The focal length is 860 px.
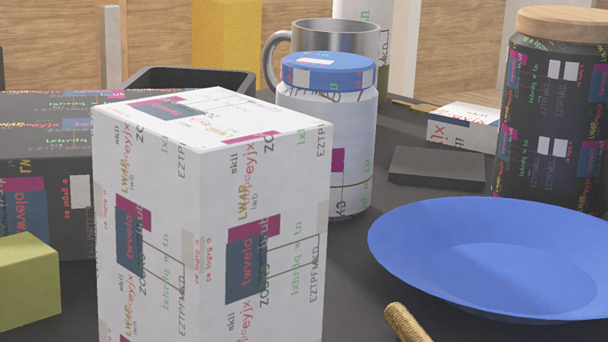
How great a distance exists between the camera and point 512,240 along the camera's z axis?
535mm

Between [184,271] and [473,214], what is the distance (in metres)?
0.283

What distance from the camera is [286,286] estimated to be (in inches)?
13.24

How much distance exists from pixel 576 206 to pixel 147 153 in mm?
352

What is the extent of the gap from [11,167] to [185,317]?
197 mm

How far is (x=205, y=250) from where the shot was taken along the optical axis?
303 millimetres

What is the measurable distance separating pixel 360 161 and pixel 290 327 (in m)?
0.225

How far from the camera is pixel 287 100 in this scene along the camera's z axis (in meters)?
0.545

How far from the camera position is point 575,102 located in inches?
21.62

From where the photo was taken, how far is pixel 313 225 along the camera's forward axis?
0.338 meters

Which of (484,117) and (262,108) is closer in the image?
(262,108)

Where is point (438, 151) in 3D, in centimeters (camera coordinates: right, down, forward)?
(10.9, -1.6, 70.1)

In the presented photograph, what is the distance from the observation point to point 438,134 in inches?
29.32

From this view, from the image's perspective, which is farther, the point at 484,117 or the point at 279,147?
the point at 484,117

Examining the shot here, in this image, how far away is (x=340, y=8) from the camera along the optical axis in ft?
2.743

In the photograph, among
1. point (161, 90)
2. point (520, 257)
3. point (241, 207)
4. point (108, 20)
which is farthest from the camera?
point (108, 20)

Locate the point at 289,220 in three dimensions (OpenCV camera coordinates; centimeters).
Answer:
(-0.6, 1.9, 32.8)
